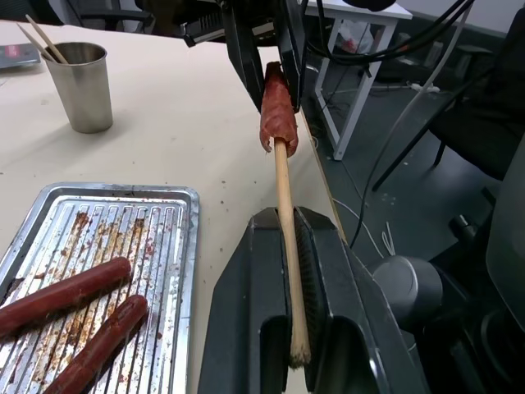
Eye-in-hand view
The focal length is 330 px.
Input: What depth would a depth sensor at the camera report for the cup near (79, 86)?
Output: 0.344 meters.
